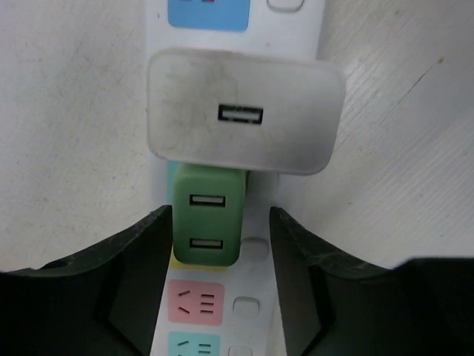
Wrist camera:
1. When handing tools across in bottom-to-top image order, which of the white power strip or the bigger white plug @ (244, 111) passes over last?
the bigger white plug
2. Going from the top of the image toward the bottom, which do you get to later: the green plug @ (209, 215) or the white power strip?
the white power strip
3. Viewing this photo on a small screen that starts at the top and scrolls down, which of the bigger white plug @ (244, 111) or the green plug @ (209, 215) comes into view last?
the green plug
